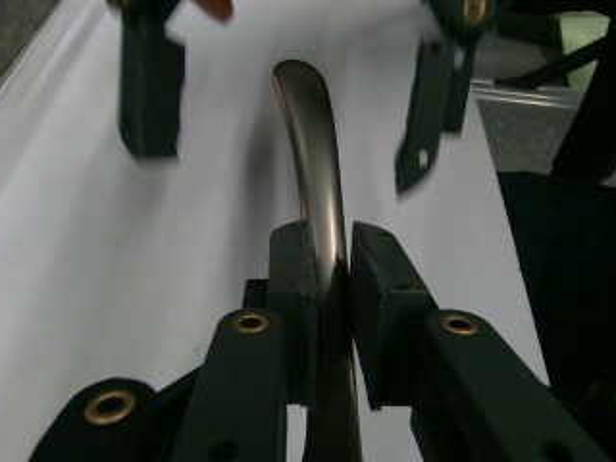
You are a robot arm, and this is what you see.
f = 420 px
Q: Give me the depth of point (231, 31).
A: 25.5 cm
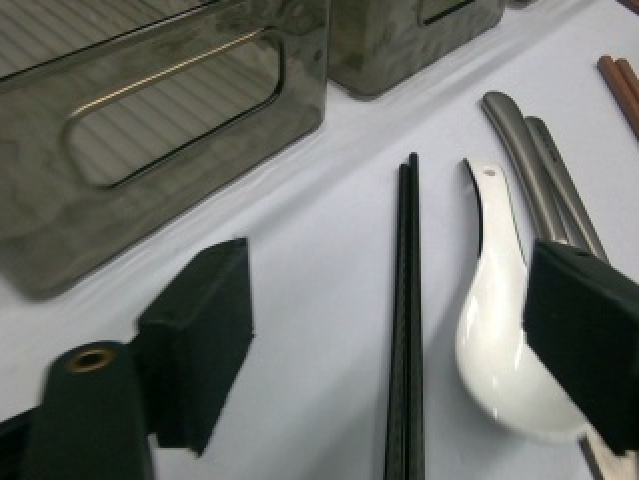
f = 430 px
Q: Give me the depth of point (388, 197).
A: 19.2 cm
